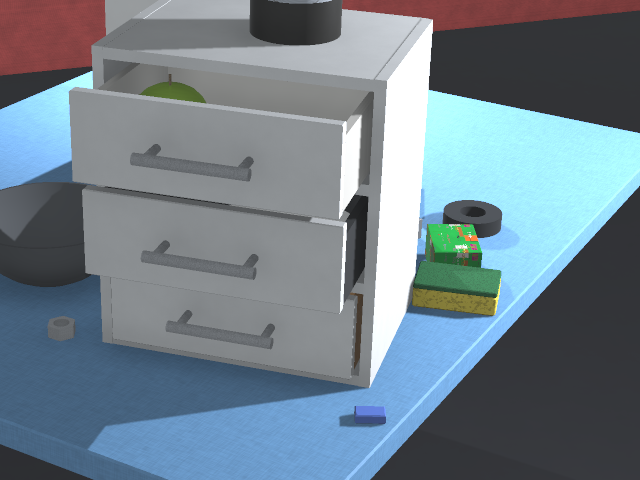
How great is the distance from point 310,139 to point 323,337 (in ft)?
0.787

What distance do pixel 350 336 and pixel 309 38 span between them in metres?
0.282

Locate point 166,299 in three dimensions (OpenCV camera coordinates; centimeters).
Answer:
(-14.9, 5.8, 133.9)

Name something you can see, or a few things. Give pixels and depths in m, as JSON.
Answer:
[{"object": "box", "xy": [453, 245], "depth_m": 1.538}]

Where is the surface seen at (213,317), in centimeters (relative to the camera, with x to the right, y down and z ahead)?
(-10.3, 7.5, 133.3)

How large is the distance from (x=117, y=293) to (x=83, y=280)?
0.577 feet

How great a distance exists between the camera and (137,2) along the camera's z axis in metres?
1.549

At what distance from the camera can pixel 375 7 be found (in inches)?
201.31

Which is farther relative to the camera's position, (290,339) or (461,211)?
(461,211)

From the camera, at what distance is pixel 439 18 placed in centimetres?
524.9

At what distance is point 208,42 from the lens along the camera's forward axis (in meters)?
1.285

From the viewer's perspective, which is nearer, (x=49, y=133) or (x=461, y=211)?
(x=461, y=211)

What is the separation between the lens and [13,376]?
52.30 inches

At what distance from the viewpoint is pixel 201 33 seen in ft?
4.298

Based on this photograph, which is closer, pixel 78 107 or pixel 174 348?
pixel 78 107

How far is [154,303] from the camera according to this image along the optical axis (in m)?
1.345

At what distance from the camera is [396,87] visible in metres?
1.244

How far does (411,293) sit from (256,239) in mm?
320
